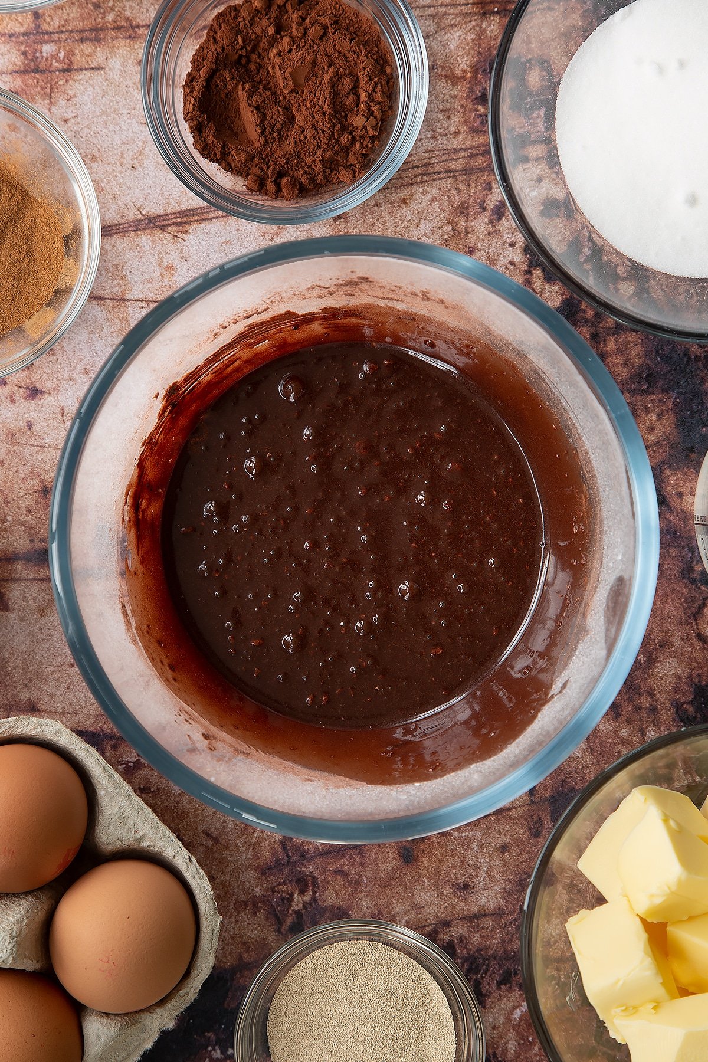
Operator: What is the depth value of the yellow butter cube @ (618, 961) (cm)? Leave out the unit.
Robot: 29.8
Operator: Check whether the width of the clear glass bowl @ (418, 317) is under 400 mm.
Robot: yes
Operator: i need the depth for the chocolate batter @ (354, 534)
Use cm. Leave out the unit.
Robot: 32.5
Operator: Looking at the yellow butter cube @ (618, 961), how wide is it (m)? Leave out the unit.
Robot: 0.030
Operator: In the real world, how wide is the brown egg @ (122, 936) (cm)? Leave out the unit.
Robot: 4.6
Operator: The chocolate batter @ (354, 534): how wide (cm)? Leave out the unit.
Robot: 11.8
